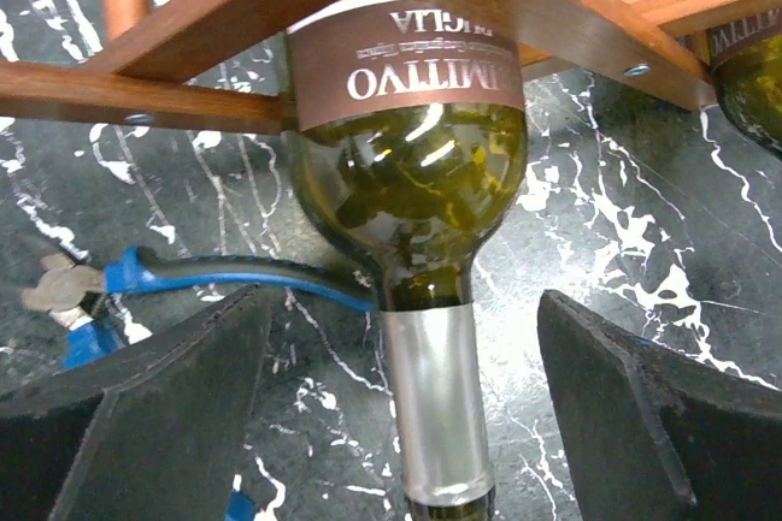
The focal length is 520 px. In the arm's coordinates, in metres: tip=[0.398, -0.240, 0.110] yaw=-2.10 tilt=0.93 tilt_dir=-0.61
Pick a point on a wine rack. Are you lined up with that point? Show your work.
Wine rack: pixel (612, 30)
Going straight down, the gripper lands at: (401, 299)
Gap right in the image ≈ 0.049 m
Gap up in the image ≈ 0.068 m
Image right, in the arm's axes = (cos(yaw), sin(yaw)) = (cos(-2.10), sin(-2.10)) = (-0.505, -0.863)
Image up, in the arm's axes = (-sin(yaw), cos(yaw)) = (0.863, -0.505)
Move = gap right · image right + gap up · image up = 0.049 · (-0.505, -0.863) + 0.068 · (0.863, -0.505) = (0.034, -0.077) m
Target = tip + move = (0.398, -0.240) + (0.034, -0.077) = (0.432, -0.317) m
Distance to move = √(0.034² + (-0.077)²) = 0.084 m
Lined up (within 0.02 m)? 0.084 ≥ 0.02, so no
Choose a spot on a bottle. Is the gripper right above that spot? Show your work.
Bottle: pixel (406, 138)
Going straight down, the gripper lands at: (401, 299)
Gap right in the image ≈ 0.000 m
Gap up in the image ≈ 0.042 m
Image right, in the arm's axes = (cos(yaw), sin(yaw)) = (cos(-2.10), sin(-2.10)) = (-0.505, -0.863)
Image up, in the arm's axes = (-sin(yaw), cos(yaw)) = (0.863, -0.505)
Move = gap right · image right + gap up · image up = 0.000 · (-0.505, -0.863) + 0.042 · (0.863, -0.505) = (0.036, -0.021) m
Target = tip + move = (0.398, -0.240) + (0.036, -0.021) = (0.434, -0.261) m
Distance to move = √(0.036² + (-0.021)²) = 0.042 m
Lined up (within 0.02 m)? 0.042 ≥ 0.02, so no
